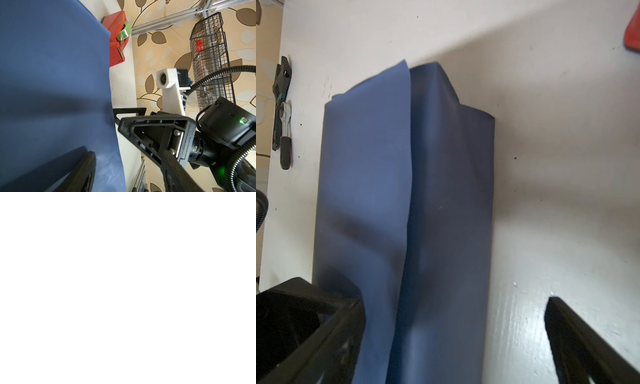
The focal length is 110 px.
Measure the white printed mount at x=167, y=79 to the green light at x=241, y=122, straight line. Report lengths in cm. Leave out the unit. 10.9
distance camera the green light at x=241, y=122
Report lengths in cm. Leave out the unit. 13.9
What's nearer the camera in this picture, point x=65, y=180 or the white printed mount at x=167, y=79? point x=65, y=180
